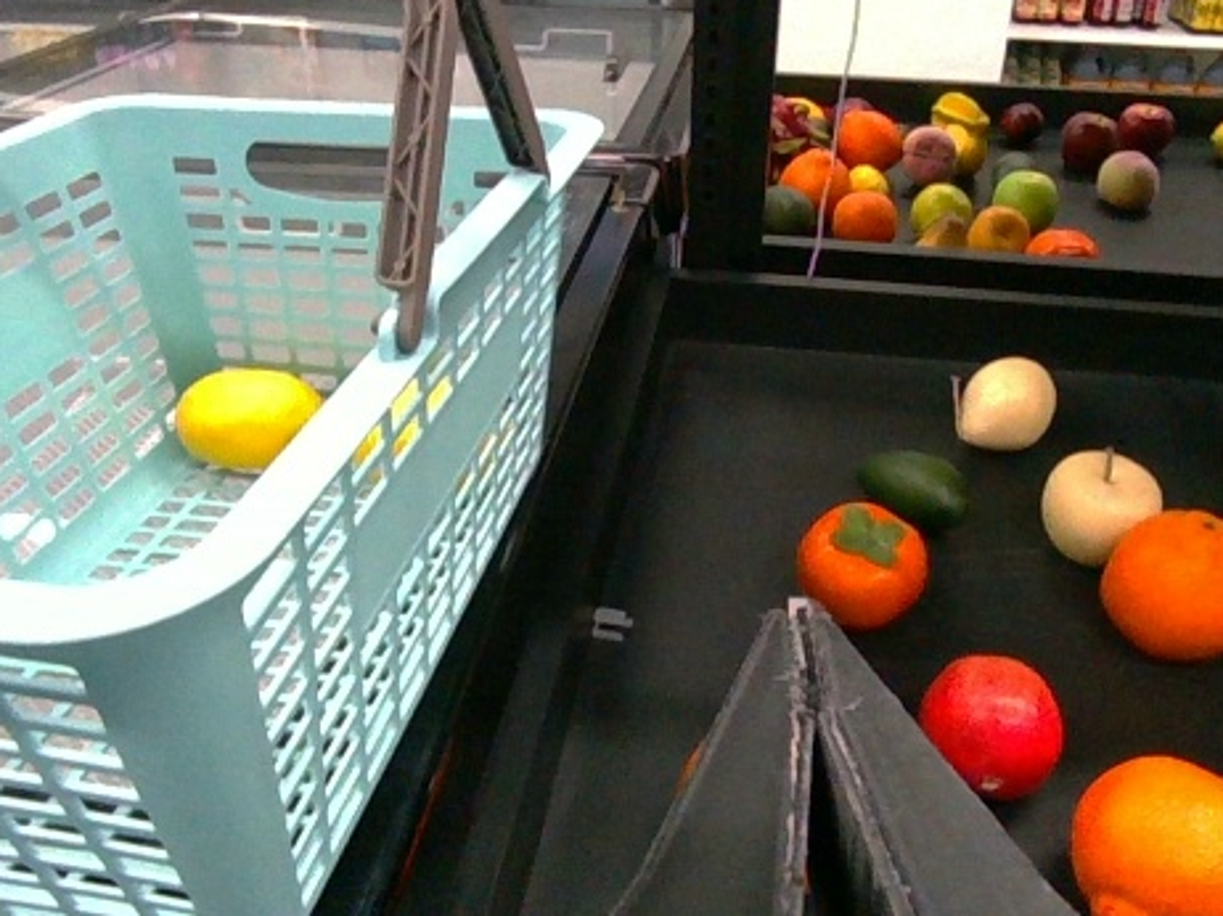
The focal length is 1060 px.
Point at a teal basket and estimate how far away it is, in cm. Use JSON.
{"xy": [252, 840], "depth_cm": 29.0}
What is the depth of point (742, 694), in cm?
8.4
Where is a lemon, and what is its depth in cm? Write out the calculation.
Position in the image: (244, 416)
Opposite edges: (196, 457), (284, 369)
Apparent span = √((284 - 196)² + (457 - 369)²) = 124 px
Physical span ≈ 6.5 cm
Distance from the camera = focal length · physical span / apparent span = 1060 · 6.5 / 124 = 55.6 cm
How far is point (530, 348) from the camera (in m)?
0.491
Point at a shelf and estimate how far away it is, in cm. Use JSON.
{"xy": [726, 43], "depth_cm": 93.7}
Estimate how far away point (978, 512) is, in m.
0.829
